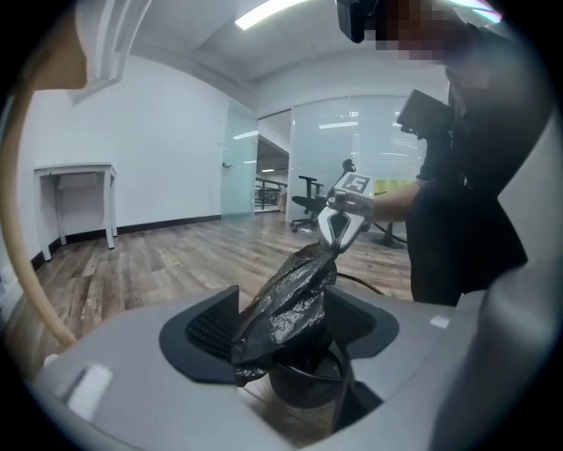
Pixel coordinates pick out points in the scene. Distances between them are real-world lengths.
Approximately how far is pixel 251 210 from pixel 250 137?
65.34 inches

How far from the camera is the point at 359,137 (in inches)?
71.03

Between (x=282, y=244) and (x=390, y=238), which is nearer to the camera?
(x=282, y=244)

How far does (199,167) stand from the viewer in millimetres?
1892

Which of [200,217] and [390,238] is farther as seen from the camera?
[200,217]

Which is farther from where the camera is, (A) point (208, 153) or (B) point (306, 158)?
(B) point (306, 158)

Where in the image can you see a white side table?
[76, 172]

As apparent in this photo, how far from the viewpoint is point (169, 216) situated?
5.346ft

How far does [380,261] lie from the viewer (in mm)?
935

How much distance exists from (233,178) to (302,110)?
195.5 centimetres

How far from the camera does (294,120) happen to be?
7.508ft

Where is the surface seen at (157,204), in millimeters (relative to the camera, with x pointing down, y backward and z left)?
(-258, -1461, 1698)

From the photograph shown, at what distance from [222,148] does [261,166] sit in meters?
1.787

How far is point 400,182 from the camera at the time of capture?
0.986 m

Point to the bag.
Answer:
[286,308]

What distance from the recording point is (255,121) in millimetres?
2665

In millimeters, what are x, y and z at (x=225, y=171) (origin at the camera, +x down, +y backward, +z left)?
(-987, -2329, 1028)

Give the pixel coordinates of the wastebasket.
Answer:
(303, 388)

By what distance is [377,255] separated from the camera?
1062 millimetres

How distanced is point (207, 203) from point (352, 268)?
2295 mm
